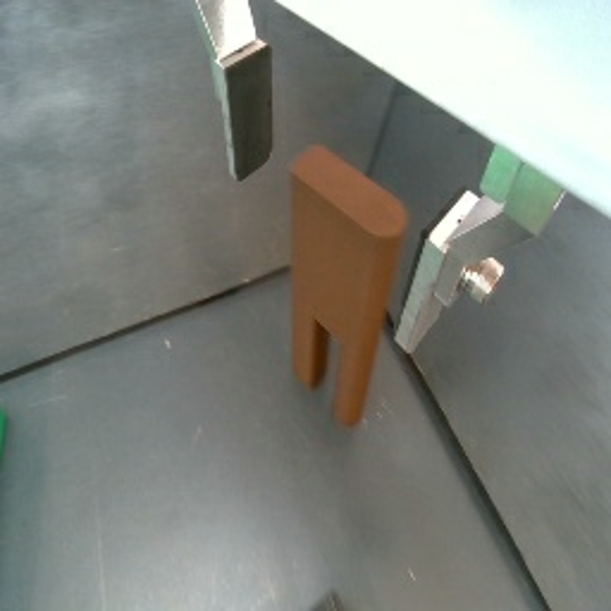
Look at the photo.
Query: please estimate depth for the surface at column 301, row 139
(Unit: cm)
Result: 34 cm.
Query: Is the surface at column 189, row 63 more than 20 cm from where the picture was taken? (yes/no)
Result: Yes.
Query: Which of the surface at column 149, row 165 and the surface at column 552, row 275 is at the front, depth-wise?
Result: The surface at column 552, row 275.
Query: Find which of the surface at column 545, row 497 and the surface at column 146, row 53 lies farther from the camera.
Result: The surface at column 146, row 53.
Query: Please tell me the depth of the surface at column 447, row 550 as seen from the camera. (Unit: cm)
Result: 25 cm.
